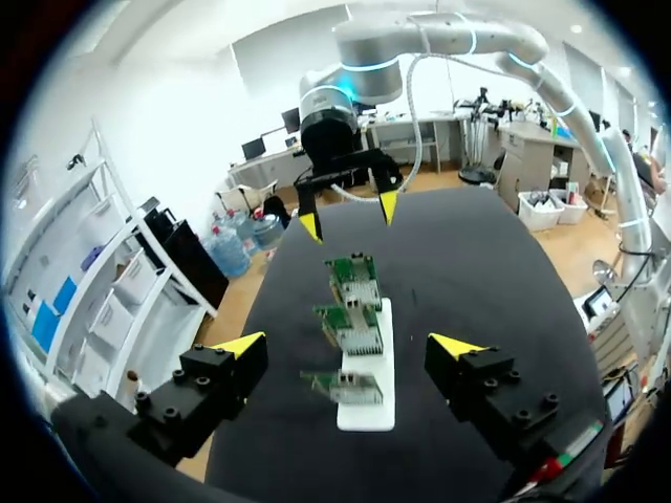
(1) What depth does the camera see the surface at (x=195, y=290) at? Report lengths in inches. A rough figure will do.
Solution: 53in
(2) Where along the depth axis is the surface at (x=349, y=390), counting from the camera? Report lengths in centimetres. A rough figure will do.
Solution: 19cm
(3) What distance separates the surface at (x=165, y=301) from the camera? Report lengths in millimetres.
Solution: 1410mm
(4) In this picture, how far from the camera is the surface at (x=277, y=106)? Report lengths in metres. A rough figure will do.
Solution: 2.38m
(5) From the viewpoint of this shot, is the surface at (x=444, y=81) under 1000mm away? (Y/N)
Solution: N
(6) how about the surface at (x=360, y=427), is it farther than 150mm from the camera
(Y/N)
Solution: Y
